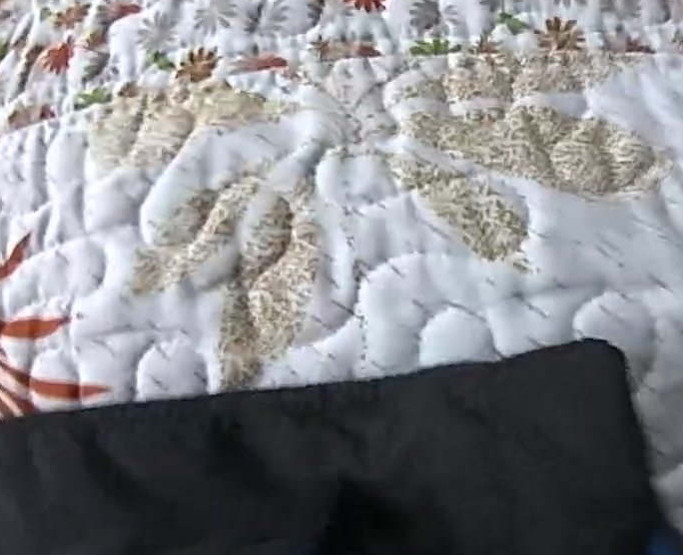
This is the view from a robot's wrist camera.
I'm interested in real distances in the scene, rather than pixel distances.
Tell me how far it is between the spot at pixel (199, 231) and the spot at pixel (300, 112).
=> Roughly 0.042 meters
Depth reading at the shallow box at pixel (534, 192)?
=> Shallow box not found
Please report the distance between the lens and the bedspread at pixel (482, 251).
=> Roughly 0.147 meters
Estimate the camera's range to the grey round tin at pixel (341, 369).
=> No grey round tin visible
